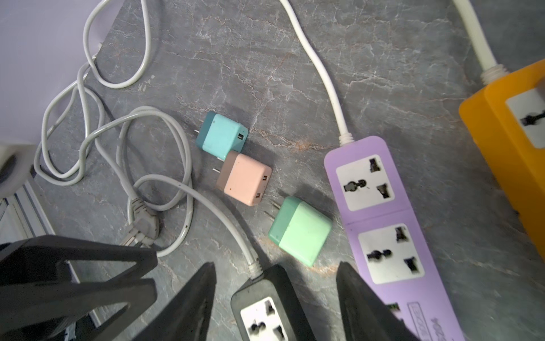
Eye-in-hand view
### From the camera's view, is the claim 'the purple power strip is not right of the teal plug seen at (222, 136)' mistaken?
yes

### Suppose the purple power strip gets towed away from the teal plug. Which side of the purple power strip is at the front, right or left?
right

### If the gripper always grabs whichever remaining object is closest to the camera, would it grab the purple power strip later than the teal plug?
no

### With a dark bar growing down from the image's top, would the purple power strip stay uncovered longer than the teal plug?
yes

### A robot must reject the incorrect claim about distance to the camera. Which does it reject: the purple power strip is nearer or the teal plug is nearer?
the teal plug is nearer

